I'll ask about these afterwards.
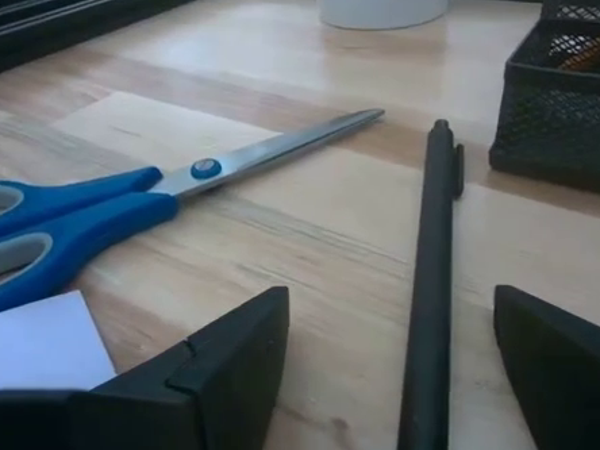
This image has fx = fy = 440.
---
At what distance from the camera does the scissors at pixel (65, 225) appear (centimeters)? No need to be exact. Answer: 15
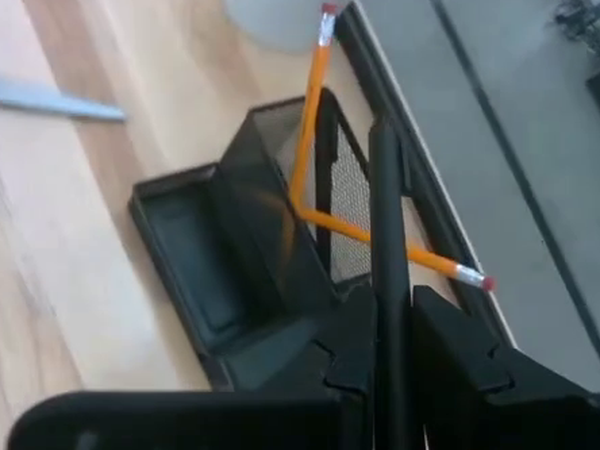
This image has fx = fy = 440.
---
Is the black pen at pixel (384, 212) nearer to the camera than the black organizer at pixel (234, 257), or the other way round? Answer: black pen
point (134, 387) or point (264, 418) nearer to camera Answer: point (264, 418)
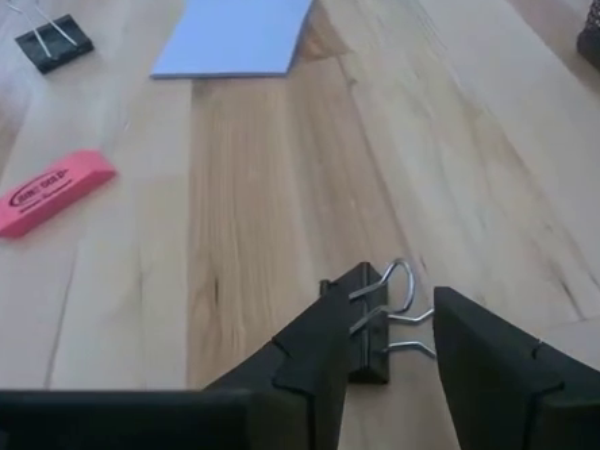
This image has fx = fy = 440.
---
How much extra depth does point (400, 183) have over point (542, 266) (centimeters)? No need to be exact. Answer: 3
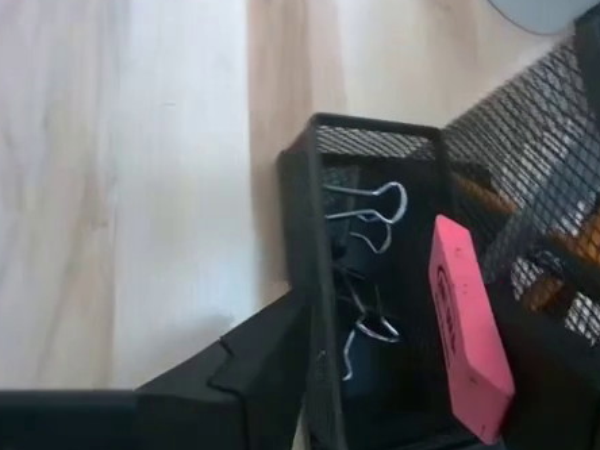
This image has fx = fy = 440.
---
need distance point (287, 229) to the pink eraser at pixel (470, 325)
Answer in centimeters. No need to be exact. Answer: 9
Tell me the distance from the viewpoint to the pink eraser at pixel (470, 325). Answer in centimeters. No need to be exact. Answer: 8
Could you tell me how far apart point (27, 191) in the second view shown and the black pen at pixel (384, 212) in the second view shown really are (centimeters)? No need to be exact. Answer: 23
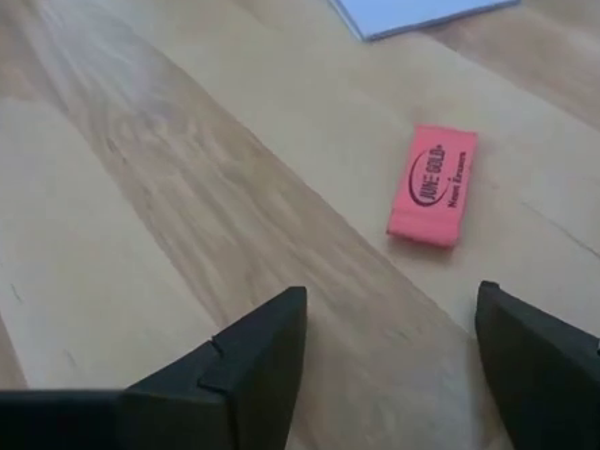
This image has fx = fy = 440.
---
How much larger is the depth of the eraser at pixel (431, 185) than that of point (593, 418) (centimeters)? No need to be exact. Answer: 6
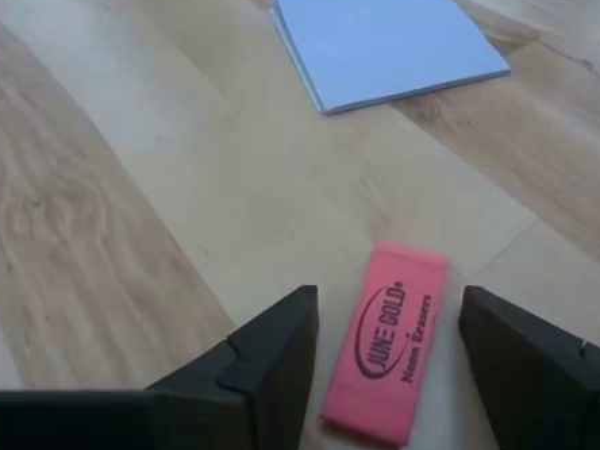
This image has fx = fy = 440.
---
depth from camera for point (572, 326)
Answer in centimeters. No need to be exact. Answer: 10
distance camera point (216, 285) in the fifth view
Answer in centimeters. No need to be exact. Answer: 12
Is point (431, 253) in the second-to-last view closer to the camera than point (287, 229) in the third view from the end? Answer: Yes.
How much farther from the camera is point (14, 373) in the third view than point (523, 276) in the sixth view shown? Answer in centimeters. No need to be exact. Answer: 4
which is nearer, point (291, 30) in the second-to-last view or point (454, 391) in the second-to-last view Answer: point (454, 391) in the second-to-last view
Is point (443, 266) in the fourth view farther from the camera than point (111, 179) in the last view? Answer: No.
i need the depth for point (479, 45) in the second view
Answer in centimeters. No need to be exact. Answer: 189
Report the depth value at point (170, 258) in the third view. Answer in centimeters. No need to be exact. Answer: 17
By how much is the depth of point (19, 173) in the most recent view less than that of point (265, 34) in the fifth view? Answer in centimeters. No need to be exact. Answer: 4
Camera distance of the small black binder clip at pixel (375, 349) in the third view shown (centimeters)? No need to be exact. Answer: 12
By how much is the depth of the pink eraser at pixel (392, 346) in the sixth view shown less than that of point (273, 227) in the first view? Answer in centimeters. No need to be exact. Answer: 6
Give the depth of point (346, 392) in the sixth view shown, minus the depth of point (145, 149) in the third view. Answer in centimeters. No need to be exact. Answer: -12
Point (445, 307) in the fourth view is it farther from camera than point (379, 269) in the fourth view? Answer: No.
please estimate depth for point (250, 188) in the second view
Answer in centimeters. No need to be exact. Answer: 25
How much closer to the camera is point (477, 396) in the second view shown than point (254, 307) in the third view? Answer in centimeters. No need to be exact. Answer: 9
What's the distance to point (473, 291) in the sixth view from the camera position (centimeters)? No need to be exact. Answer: 10
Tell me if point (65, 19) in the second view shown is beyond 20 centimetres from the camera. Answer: Yes.
